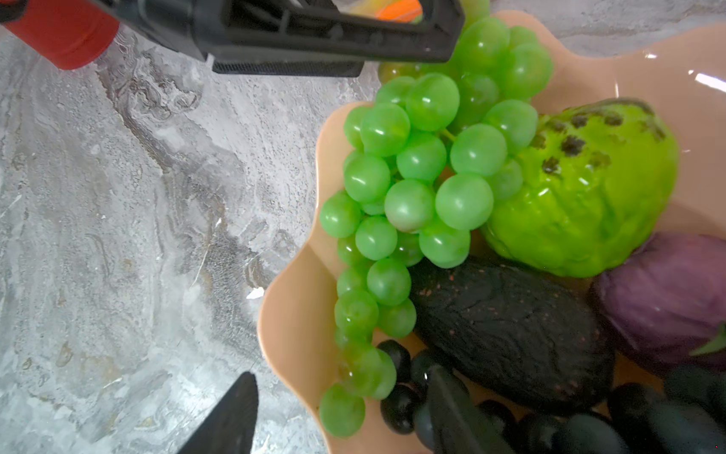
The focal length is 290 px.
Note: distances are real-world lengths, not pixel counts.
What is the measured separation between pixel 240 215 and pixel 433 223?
158mm

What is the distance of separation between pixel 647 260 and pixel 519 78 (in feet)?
0.27

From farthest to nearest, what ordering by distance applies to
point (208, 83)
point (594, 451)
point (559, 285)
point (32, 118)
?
point (32, 118), point (208, 83), point (559, 285), point (594, 451)

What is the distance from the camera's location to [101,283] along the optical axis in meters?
0.21

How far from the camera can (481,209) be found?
0.10 m

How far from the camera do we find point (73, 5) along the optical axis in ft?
0.82

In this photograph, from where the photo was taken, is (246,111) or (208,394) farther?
(246,111)

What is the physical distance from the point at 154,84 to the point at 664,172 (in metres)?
0.36

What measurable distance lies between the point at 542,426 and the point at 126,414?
240 mm

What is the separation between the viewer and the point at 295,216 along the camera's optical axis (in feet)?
0.68

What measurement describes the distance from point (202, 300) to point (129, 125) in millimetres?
182

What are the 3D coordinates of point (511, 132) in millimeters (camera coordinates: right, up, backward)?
(53, 32, -107)

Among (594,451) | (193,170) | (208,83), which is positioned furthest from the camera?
(208,83)

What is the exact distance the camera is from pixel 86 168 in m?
0.24

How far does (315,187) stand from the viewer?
21.0 centimetres

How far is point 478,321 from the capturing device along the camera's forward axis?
0.12 m

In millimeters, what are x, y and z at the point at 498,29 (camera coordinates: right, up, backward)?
(51, 70, -112)

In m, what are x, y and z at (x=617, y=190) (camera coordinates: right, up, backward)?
(0.087, 0.012, -0.105)

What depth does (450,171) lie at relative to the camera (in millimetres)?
111

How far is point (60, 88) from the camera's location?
27.9cm

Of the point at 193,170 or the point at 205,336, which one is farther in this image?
the point at 193,170

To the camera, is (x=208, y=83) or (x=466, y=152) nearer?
(x=466, y=152)

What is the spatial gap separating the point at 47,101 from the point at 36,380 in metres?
0.26
